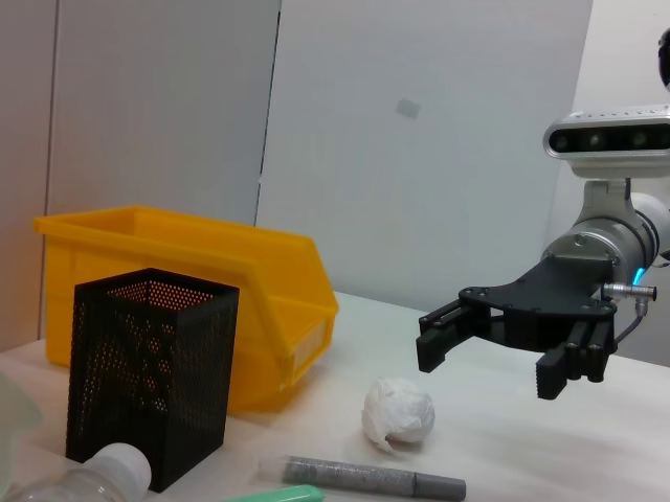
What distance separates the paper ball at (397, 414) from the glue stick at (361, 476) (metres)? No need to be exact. ~0.06 metres
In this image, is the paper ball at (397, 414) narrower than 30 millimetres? No
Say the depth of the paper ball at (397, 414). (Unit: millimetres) ~445 millimetres
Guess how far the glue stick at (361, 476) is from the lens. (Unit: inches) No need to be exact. ~16 inches
